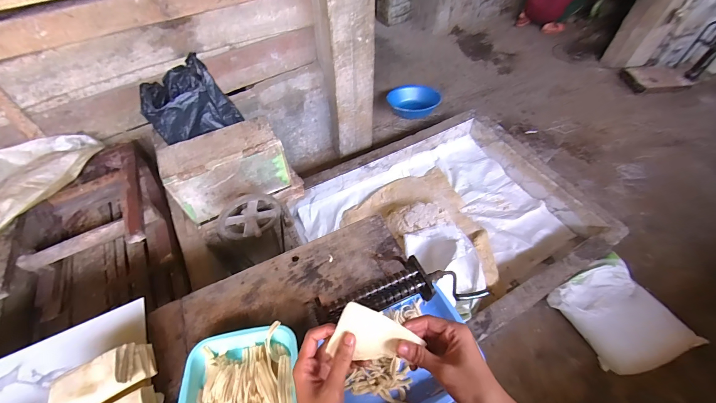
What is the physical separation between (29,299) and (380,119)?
2135 mm

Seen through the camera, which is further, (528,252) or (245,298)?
(528,252)

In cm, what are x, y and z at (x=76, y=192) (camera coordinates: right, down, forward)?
(-119.8, -3.9, 131.7)

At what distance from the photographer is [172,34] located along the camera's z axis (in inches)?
52.86

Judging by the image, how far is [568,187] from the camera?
67.44 inches

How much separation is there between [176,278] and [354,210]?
0.97 m

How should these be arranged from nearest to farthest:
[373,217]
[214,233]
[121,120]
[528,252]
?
[373,217], [214,233], [121,120], [528,252]

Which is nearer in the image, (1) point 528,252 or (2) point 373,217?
(2) point 373,217

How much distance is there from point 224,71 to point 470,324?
166.1 cm

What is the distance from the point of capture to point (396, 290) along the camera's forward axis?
0.47m

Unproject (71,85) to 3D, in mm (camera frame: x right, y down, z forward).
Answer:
(-1178, -478, 1272)

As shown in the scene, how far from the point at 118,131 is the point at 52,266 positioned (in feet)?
2.16

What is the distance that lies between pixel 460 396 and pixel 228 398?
0.47 meters

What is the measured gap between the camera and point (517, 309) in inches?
52.16

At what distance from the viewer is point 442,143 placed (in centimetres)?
207.6

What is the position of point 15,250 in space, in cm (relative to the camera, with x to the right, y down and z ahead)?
(-112.4, 16.1, 101.5)

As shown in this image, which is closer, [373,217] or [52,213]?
[373,217]

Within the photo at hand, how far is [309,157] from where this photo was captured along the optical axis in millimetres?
2173

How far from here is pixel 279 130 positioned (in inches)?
74.23

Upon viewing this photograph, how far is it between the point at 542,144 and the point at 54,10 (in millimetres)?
2427

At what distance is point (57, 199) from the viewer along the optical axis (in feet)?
4.25

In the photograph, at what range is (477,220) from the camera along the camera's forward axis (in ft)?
6.03

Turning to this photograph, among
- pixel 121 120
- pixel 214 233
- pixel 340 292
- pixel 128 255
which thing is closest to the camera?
pixel 340 292
